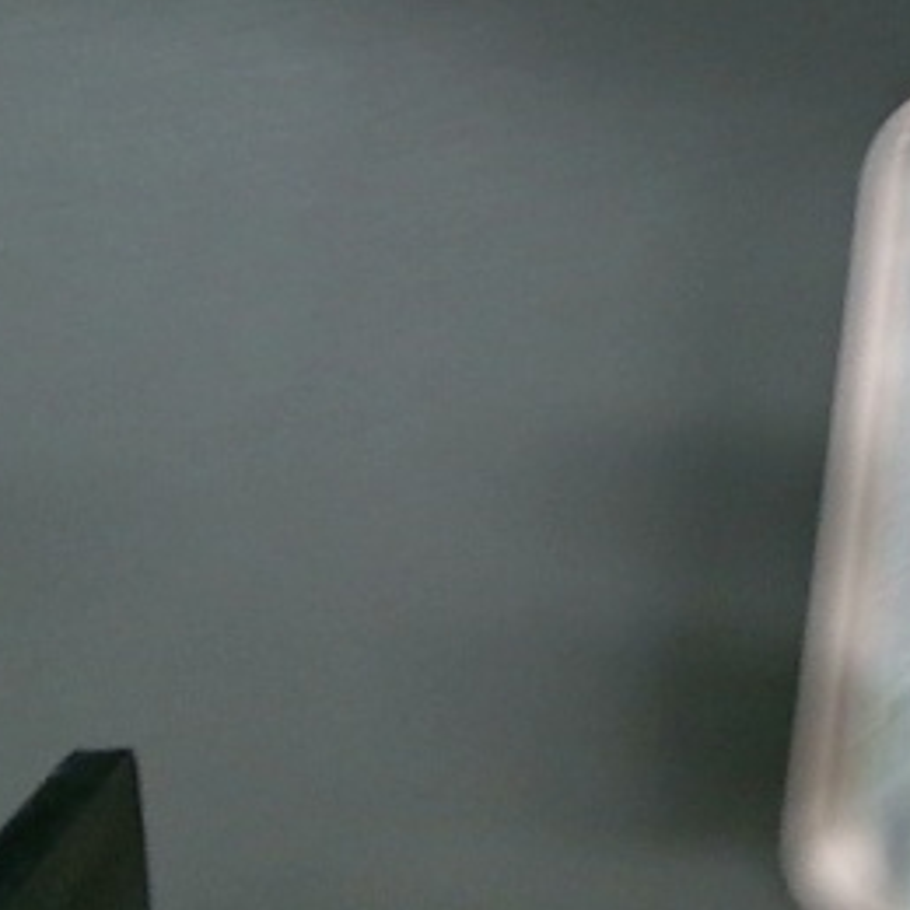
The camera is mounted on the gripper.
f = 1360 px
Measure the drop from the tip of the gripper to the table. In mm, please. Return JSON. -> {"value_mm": 257}
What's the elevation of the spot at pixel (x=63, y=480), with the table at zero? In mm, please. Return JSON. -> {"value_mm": 0}
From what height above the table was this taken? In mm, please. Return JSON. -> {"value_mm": 415}
